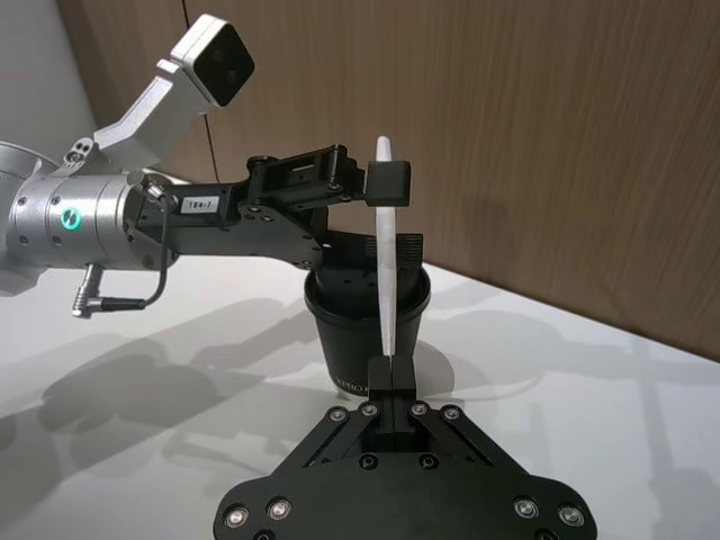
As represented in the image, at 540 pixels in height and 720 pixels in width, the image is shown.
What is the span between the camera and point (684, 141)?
0.319m

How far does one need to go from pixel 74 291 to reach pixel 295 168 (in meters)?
0.402

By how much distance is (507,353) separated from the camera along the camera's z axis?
38.5 centimetres

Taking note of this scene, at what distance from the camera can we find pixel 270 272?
502 mm

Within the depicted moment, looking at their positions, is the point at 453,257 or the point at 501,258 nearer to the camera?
the point at 501,258

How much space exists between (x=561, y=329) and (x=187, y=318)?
14.14 inches

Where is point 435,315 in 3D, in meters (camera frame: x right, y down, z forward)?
(0.072, 0.044, 0.433)

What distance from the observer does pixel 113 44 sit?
697 millimetres

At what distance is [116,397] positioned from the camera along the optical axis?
352 millimetres

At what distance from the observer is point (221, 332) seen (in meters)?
0.417

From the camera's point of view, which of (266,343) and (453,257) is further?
(453,257)

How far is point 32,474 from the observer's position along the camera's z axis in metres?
0.298

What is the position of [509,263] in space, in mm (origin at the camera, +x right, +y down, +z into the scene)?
(151, -7, 454)

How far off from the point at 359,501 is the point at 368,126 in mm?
432

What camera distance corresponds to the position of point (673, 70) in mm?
305

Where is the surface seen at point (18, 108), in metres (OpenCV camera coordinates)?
(-0.598, -0.282, 0.763)

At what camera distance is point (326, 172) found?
192mm

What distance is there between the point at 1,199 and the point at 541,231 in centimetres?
41.1

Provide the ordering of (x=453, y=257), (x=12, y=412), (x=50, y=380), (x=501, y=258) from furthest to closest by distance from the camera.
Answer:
(x=453, y=257), (x=501, y=258), (x=50, y=380), (x=12, y=412)

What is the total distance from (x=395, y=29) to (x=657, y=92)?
228mm

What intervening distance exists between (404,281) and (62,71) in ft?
2.767

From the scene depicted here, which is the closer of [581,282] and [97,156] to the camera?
[97,156]

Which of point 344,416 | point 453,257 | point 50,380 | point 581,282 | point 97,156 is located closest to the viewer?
point 344,416
